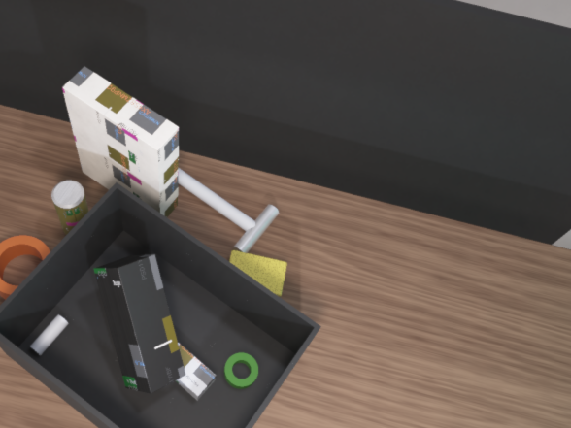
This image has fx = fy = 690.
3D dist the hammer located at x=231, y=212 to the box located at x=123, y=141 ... 0.28 metres
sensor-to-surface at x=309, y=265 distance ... 1.27 metres
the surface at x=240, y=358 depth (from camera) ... 1.16 metres
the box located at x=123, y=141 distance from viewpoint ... 1.07 metres
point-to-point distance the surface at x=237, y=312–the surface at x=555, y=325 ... 0.58 metres
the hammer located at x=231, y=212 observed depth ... 1.27 metres
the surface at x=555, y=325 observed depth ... 1.30 metres
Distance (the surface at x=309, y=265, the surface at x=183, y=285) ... 0.24 metres
